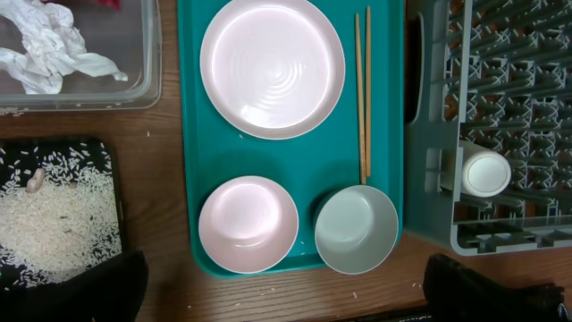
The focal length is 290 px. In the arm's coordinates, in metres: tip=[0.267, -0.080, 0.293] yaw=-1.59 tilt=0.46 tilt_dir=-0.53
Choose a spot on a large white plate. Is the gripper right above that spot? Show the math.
Large white plate: at (273, 65)
Where the gripper would land: (233, 173)
Gap right in the image ≈ 0.050 m
Gap up in the image ≈ 0.141 m
Image right, in the arm's axes = (cos(yaw), sin(yaw)) = (cos(-1.59), sin(-1.59)) = (-0.019, -1.000)
Image up, in the arm's axes = (-sin(yaw), cos(yaw)) = (1.000, -0.019)
Move = gap right · image right + gap up · image up = 0.050 · (-0.019, -1.000) + 0.141 · (1.000, -0.019) = (0.140, -0.053) m
New position = tip + move = (0.267, -0.080) + (0.140, -0.053) = (0.407, -0.133) m
Distance to move = √(0.140² + (-0.053)²) = 0.150 m
Lined up (within 0.02 m)? 0.150 ≥ 0.02, so no
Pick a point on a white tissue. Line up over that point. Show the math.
White tissue: at (56, 56)
Where the gripper would land: (233, 173)
Gap right in the image ≈ -0.179 m
Gap up in the image ≈ 0.125 m
Image right, in the arm's axes = (cos(yaw), sin(yaw)) = (cos(-1.59), sin(-1.59)) = (-0.019, -1.000)
Image up, in the arm's axes = (-sin(yaw), cos(yaw)) = (1.000, -0.019)
Move = gap right · image right + gap up · image up = -0.179 · (-0.019, -1.000) + 0.125 · (1.000, -0.019) = (0.128, 0.177) m
New position = tip + move = (0.267, -0.080) + (0.128, 0.177) = (0.395, 0.097) m
Distance to move = √(0.128² + 0.177²) = 0.218 m
Lined up to begin with (within 0.02 m)? 0.218 ≥ 0.02, so no
